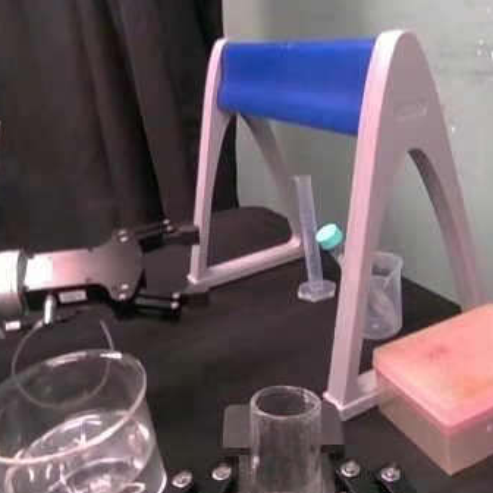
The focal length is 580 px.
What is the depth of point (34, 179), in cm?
127.7
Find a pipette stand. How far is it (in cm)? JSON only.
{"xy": [366, 88], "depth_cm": 39.4}
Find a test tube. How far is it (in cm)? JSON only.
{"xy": [278, 437], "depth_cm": 14.5}
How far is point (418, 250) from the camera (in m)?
1.026
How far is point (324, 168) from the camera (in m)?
1.229
